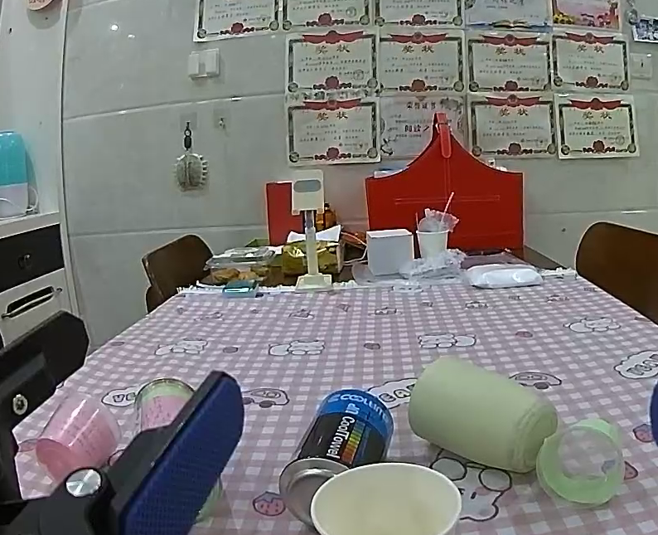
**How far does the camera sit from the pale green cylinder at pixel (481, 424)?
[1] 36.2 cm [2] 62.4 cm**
[1] 36.2 cm

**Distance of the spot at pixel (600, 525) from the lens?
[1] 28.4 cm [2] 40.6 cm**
[1] 28.4 cm

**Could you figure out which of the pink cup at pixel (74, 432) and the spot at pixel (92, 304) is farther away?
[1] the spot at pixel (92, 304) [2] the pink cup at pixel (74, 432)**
[1] the spot at pixel (92, 304)

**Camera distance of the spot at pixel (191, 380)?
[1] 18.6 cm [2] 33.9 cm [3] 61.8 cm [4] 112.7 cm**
[3] 61.8 cm

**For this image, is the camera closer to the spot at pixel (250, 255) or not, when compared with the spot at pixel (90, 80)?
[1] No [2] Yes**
[2] Yes

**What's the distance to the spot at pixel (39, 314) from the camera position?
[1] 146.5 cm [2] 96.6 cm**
[1] 146.5 cm

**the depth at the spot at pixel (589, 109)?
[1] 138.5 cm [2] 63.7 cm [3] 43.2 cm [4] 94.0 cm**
[1] 138.5 cm

